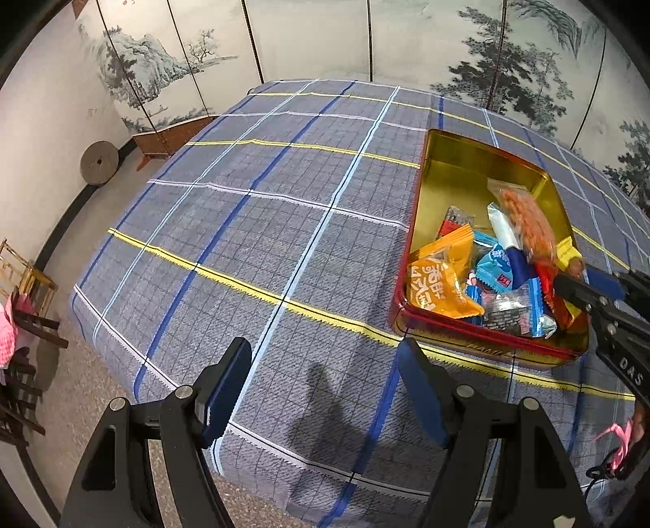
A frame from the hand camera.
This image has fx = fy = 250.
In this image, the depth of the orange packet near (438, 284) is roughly 15.0 centimeters.
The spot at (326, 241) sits 22.8 centimeters from the camera.
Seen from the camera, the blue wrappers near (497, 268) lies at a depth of 14.8 centimeters.
